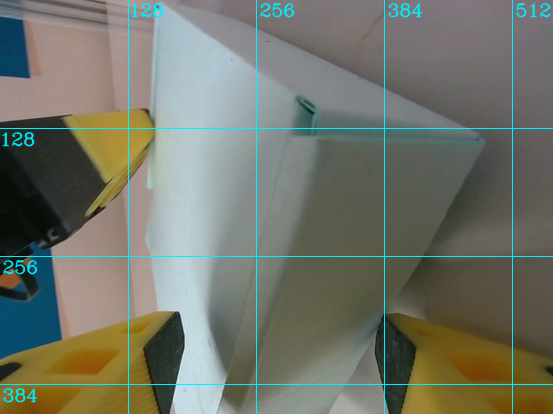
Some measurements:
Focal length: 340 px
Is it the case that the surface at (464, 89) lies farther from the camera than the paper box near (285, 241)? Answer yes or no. yes
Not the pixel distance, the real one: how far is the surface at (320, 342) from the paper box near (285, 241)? 3.6cm
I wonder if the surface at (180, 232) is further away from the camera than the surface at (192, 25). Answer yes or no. yes
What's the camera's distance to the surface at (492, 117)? 7.4cm
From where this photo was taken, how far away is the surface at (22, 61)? 58.6cm
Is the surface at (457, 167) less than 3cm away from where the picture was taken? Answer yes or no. no
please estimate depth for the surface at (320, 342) 7.9cm
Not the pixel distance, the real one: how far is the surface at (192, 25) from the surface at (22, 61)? 66.3cm
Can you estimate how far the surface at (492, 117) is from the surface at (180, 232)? 10.9cm
